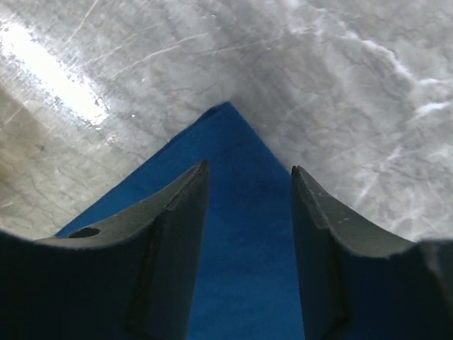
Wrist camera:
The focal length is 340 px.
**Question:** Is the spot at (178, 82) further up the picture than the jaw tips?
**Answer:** Yes.

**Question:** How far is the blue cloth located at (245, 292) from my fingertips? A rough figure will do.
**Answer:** Roughly 10 cm.

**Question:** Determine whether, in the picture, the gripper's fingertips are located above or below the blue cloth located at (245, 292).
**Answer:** Above.

